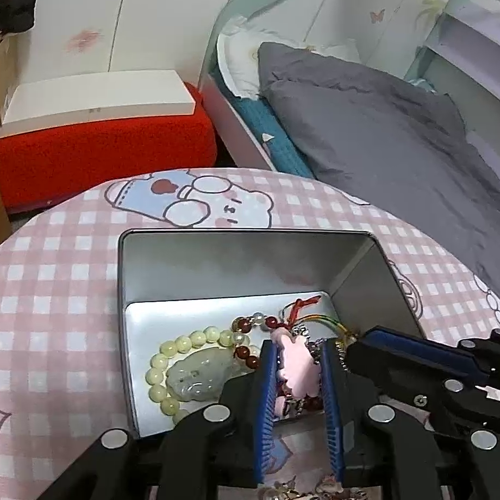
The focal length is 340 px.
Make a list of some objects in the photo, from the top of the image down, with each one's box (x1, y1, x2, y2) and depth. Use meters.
white pillow: [217, 16, 360, 99], 1.019 m
metal tray: [118, 229, 422, 436], 0.178 m

